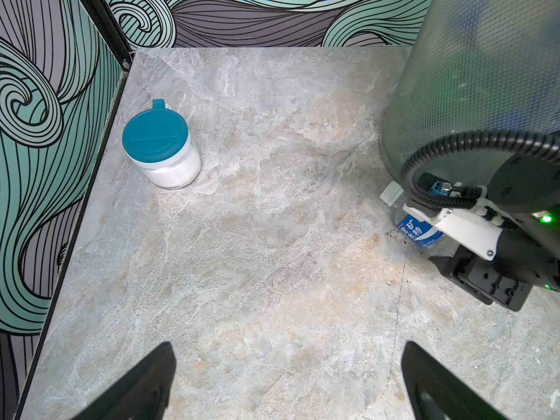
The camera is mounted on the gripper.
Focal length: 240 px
Ranking pixel column 457, row 345 and the bin at column 484, row 91 by depth, the farther comes out as pixel column 457, row 345.
Measured from the camera, pixel column 156, row 187 sits behind the teal-lidded white cup at column 160, row 149 by 6.7 centimetres.
From the viewpoint of this photo, the bottle at column 415, row 231 is 31.8 centimetres away.
The picture puts pixel column 10, row 91 at a depth of 33.1 centimetres.
Between pixel column 210, row 170 and the teal-lidded white cup at column 160, row 149, the distance is 9.1 centimetres.
Straight-line distance, the bottle at column 415, row 231 to pixel column 10, row 91: 57.3 centimetres.
Between pixel column 315, row 197 and pixel column 202, row 332, the one that lies farther from the camera is pixel column 315, row 197.
